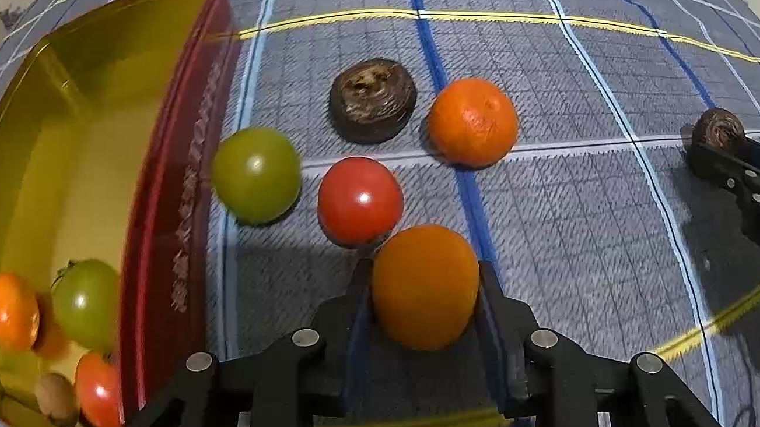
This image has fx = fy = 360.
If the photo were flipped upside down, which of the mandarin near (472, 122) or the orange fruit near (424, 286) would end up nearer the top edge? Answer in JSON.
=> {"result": "the orange fruit"}
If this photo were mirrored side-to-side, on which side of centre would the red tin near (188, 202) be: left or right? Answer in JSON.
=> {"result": "right"}
